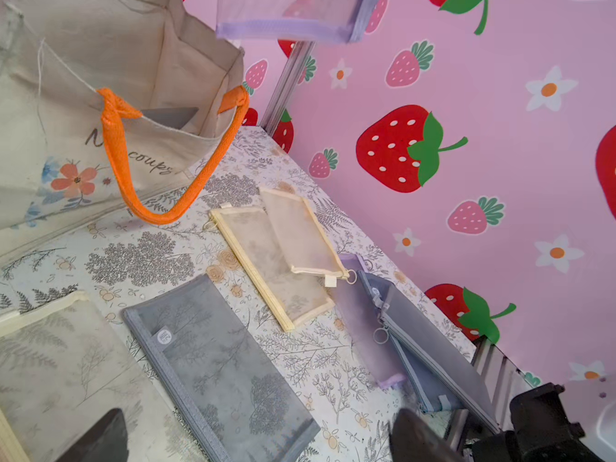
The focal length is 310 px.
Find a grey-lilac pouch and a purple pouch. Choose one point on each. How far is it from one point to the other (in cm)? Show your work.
Grey-lilac pouch: at (254, 426), depth ≈ 32.8 cm
Purple pouch: at (358, 312), depth ≈ 49.5 cm
Difference across the image ≈ 18.1 cm
Depth difference = 49.5 − 32.8 = 16.7 cm
Distance = √(difference across the image² + depth difference²) = √(18.1² + 16.7²) = 24.6 cm
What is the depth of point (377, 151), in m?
0.703
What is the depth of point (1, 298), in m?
0.306
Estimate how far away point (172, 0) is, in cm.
38.5
